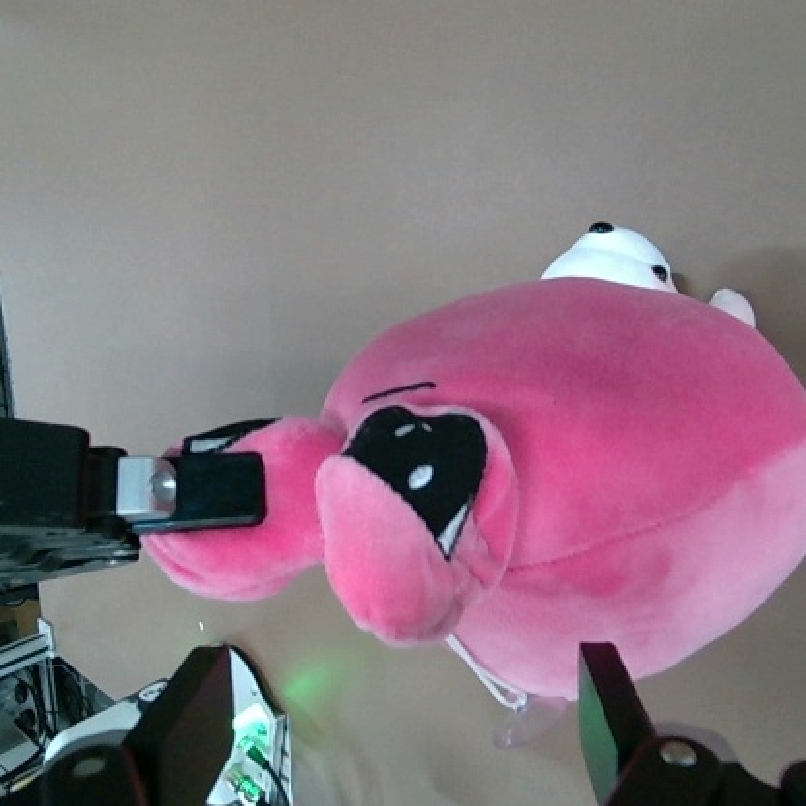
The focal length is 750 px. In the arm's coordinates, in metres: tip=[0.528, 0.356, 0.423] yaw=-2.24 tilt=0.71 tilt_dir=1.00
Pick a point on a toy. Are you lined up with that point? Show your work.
Toy: at (605, 491)
Where the gripper would land if lowered straight down: (541, 585)
Error right in the image ≈ 0.010 m
Error up in the image ≈ 0.024 m
Image right, in the arm's axes = (cos(yaw), sin(yaw)) = (cos(-2.24), sin(-2.24)) = (-0.620, -0.784)
Image up, in the arm's axes = (-sin(yaw), cos(yaw)) = (0.784, -0.620)
Move = error right · image right + error up · image up = 0.010 · (-0.620, -0.784) + 0.024 · (0.784, -0.620) = (0.013, -0.023) m
Target = tip + move = (0.528, 0.356) + (0.013, -0.023) = (0.541, 0.333) m
Length of the move = √(0.013² + (-0.023)²) = 0.026 m
Lined up (within 0.02 m)? 0.026 ≥ 0.02, so no
